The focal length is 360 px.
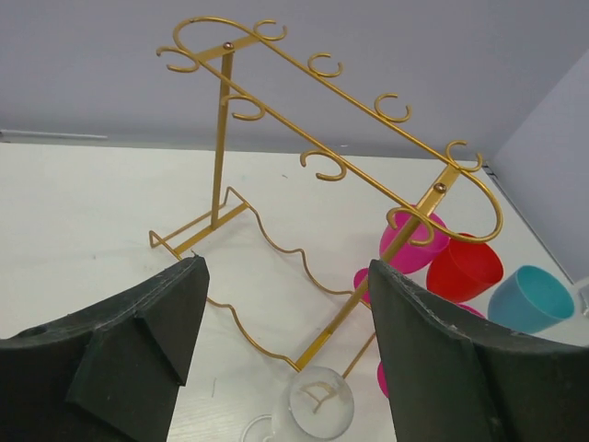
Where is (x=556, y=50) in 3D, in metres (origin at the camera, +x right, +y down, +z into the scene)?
(0.552, -0.373, 0.762)

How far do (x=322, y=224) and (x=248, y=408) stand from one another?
13.43 inches

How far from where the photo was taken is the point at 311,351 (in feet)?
1.537

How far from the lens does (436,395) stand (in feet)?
0.242

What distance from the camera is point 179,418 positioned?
424mm

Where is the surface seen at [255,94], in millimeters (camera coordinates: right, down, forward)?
(-83, -249, 690)

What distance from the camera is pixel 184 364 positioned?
0.121 meters

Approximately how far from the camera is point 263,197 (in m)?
0.678

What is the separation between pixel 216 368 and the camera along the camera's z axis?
46.9 centimetres

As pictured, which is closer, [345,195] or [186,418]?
[186,418]

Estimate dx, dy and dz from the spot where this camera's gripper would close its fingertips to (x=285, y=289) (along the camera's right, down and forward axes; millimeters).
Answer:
(-15, 86, 419)

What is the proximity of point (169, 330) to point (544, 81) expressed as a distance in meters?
1.011

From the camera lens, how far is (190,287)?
0.127m

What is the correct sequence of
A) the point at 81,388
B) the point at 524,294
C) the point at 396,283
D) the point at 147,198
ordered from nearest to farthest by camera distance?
the point at 81,388 → the point at 396,283 → the point at 524,294 → the point at 147,198

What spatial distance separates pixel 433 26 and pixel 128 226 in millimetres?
639

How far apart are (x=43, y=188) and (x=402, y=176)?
0.700 m

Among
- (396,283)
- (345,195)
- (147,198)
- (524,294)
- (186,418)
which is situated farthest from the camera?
(345,195)

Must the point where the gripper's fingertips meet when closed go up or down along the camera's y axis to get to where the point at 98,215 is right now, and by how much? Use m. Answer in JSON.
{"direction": "up", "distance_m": 0.031}

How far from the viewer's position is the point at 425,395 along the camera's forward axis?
8.0 cm

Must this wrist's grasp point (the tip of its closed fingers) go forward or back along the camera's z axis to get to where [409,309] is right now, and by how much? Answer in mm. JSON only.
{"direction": "back", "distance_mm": 57}

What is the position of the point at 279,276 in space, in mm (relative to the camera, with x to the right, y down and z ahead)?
(-31, 84, 580)

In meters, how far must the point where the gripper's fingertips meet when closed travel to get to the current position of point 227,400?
0.373

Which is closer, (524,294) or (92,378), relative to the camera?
(92,378)

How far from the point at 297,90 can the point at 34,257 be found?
52.1cm

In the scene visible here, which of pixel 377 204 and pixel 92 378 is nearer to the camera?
pixel 92 378

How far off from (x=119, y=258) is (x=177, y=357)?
47.3 cm

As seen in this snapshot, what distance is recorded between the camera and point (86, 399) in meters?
0.067
